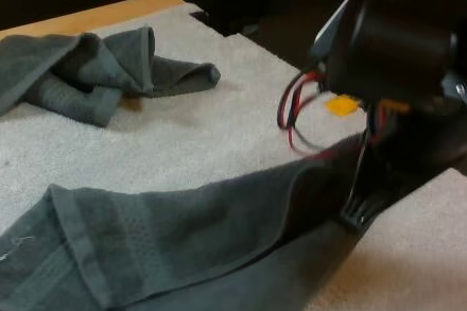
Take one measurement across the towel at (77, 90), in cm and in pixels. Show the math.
True size ≈ 8.4 cm
Edge pixels: (74, 36), (80, 120)
Size in pixels = √((80 - 74)² + (120 - 36)²) = 84 px
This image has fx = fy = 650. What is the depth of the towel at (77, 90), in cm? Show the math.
Distance = focal length · true size / size in pixels = 650 · 8.4 / 84 = 65.0 cm
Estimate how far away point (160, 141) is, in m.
0.624
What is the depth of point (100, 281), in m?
0.487
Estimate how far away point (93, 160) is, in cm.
59.2
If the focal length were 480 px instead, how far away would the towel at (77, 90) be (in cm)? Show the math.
Distance = focal length · true size / size in pixels = 480 · 8.4 / 84 = 48.0 cm
